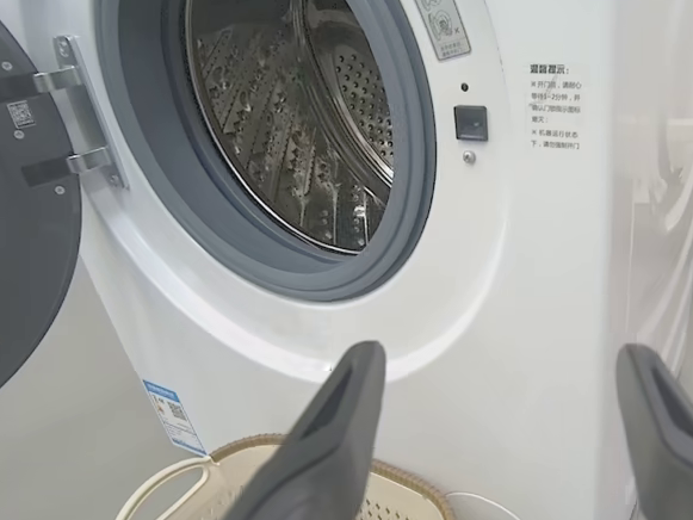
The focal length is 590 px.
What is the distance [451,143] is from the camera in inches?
14.56

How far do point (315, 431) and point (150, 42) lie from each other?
532 mm

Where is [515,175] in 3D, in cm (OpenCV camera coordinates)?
(9.7, -4.9, 33.1)

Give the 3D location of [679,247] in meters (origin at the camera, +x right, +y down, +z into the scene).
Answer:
(0.328, -0.013, 0.536)

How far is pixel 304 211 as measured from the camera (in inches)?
25.26

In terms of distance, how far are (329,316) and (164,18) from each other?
0.956 ft

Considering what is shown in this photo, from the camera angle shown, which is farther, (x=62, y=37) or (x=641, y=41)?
(x=62, y=37)

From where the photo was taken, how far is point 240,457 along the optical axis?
0.616 metres

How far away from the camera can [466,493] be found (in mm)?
500

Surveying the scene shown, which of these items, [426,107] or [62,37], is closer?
[426,107]

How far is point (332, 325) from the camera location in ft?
1.751

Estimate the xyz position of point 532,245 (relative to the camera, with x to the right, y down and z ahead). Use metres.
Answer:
(0.111, -0.009, 0.345)

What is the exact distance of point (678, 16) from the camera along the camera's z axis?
1.166ft

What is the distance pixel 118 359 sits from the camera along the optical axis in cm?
106.2

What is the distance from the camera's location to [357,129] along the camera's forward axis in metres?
0.712

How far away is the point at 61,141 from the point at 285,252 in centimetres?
21.4

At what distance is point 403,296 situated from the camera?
0.463 m

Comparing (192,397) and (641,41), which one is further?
(192,397)

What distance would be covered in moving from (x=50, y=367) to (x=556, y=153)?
3.276ft

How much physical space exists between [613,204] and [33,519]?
763 mm

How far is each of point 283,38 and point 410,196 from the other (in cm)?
36.8

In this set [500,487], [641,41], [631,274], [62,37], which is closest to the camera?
[641,41]

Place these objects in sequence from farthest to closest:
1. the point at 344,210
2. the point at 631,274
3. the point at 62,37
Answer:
the point at 344,210, the point at 62,37, the point at 631,274
